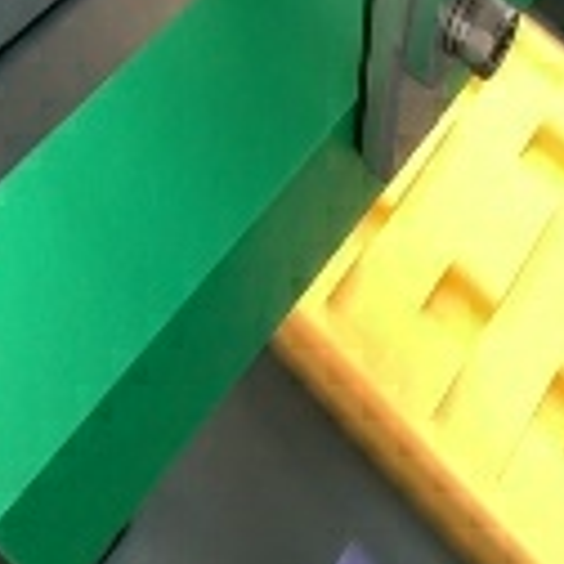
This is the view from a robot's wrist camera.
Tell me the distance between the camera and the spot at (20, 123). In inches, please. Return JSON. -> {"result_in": 19.3}
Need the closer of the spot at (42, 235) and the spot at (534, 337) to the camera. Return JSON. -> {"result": "spot at (42, 235)"}
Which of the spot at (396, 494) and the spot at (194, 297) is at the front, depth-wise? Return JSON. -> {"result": "spot at (194, 297)"}
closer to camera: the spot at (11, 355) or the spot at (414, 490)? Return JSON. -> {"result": "spot at (11, 355)"}
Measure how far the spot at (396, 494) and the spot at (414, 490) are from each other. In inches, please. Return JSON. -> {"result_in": 0.6}
